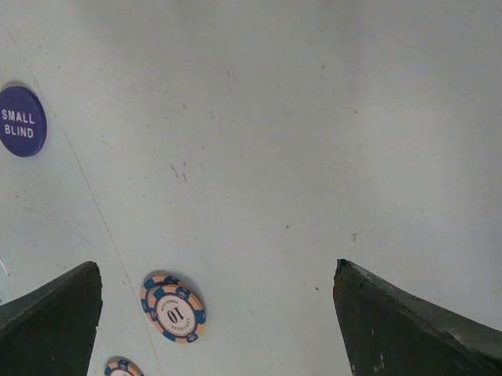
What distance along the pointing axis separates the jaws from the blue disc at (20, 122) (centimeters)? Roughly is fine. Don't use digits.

Fifteen centimetres.

